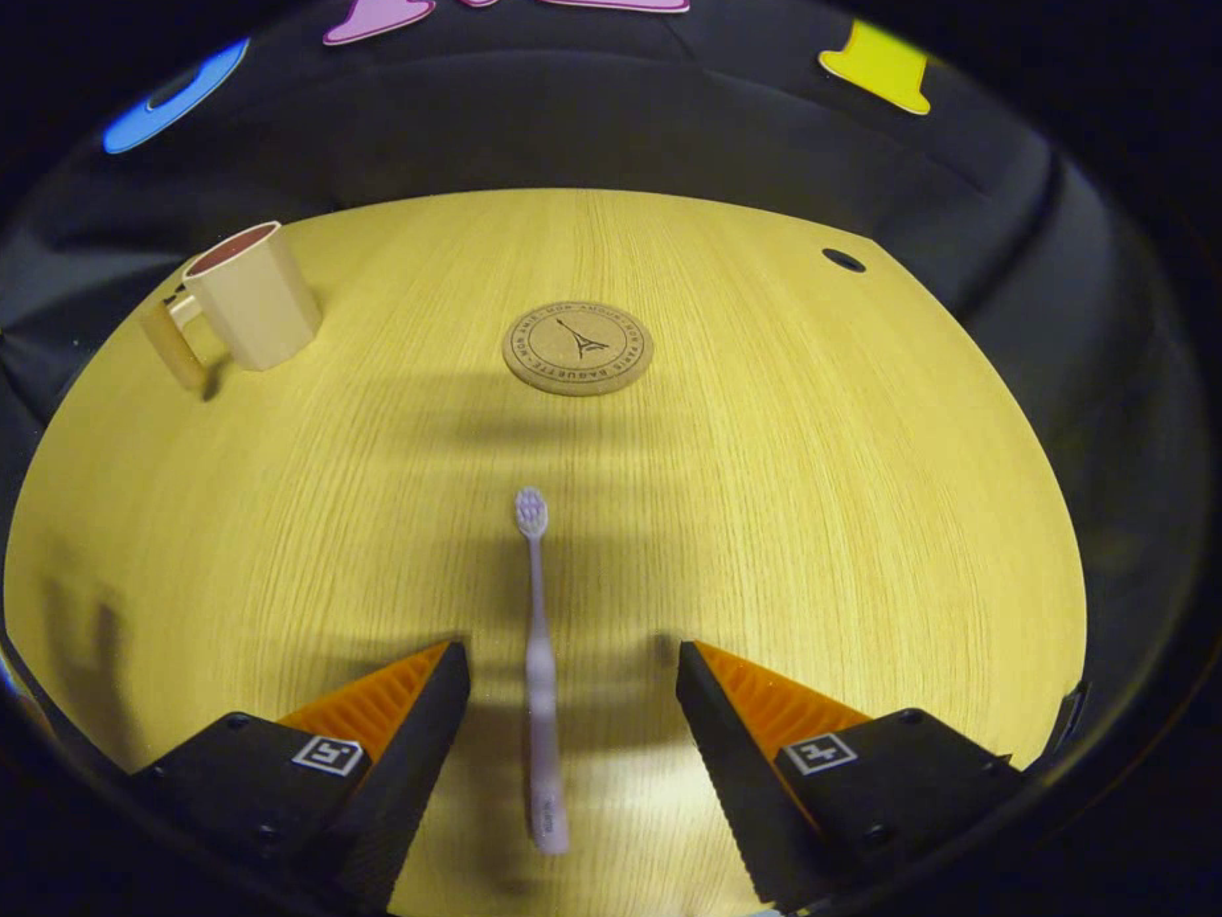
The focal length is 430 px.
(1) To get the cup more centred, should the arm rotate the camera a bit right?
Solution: no
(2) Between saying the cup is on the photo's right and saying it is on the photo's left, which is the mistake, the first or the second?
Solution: the first
